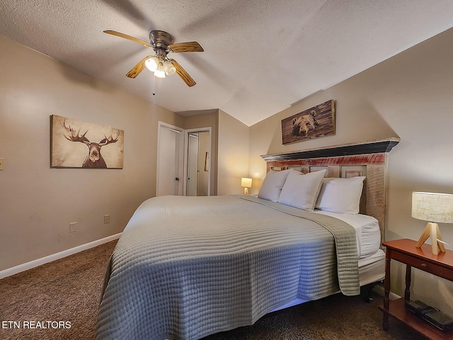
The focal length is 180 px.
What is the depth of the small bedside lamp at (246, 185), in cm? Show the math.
Edges: (246, 177), (246, 194)
Real span: about 34.6 cm
Span in the image = 194 - 177 = 17 px
Depth = focal length * real span / span in the image = 180 * 34.6 / 17 = 366.4 cm
